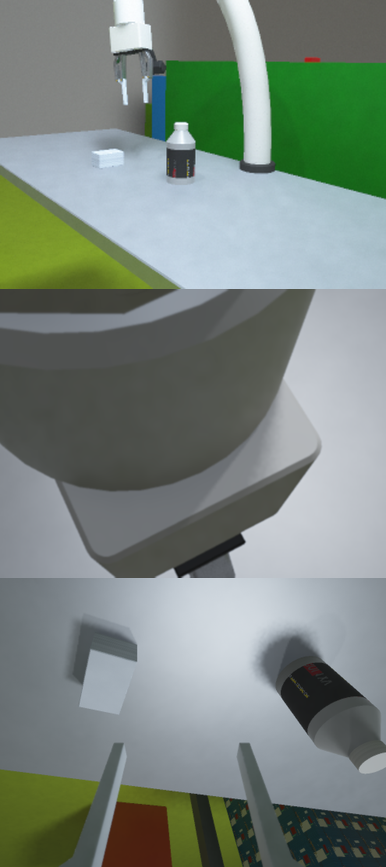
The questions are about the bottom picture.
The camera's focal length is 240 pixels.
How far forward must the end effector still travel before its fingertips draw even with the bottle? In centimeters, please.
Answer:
9.2 cm
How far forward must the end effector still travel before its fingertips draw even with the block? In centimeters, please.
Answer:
11.5 cm
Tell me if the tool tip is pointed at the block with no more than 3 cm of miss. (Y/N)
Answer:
N
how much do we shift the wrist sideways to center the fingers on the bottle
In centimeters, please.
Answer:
right 14.1 cm
